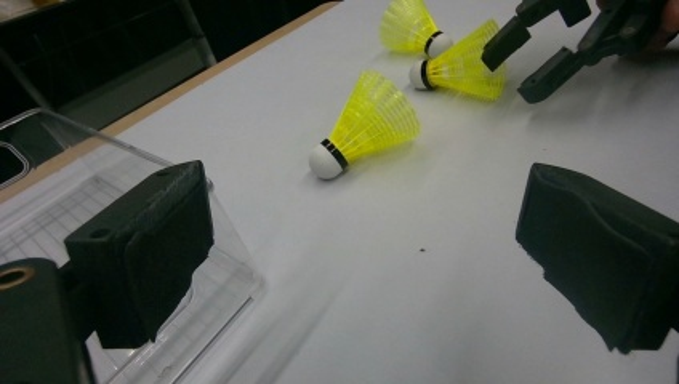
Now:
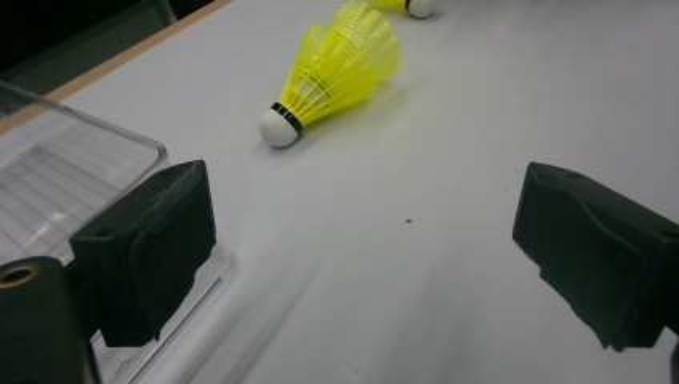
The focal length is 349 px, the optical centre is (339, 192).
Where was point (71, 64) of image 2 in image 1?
[120, 101]
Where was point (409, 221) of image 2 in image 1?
[423, 250]
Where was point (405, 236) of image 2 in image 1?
[420, 263]
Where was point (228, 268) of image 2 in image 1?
[258, 288]
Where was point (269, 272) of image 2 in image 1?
[295, 293]
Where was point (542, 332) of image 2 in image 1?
[547, 356]
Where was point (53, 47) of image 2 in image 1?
[107, 86]
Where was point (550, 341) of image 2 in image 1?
[554, 366]
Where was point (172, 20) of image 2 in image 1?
[211, 61]
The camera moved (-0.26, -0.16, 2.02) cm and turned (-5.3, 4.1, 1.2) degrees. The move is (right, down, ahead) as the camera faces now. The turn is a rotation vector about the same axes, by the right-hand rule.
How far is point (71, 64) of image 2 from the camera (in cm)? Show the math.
Same point in image 1: (120, 101)
Lens distortion: small
With the camera's turn undone = (120, 101) rotated by (5.3, -4.1, -1.2) degrees = (74, 65)
Parallax in x = 74 - 71 = 3 px, too small to triangulate
Depth by eye ≈ 143.9 cm
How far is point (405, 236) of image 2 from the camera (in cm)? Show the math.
Same point in image 1: (420, 263)
Lens distortion: small
With the camera's turn undone = (420, 263) rotated by (5.3, -4.1, -1.2) degrees = (394, 228)
Parallax in x = 394 - 405 = -11 px
Pixels from centre = 394 - 339 = 55 px
Depth = (focal length · move right - pixels from centre · move ahead) / parallax = (349 · (-0.26) - 55 · 2.02) / (-11) = (-90.74 - 111.1) / (-11) = -201.84 / (-11) = 18.3 cm
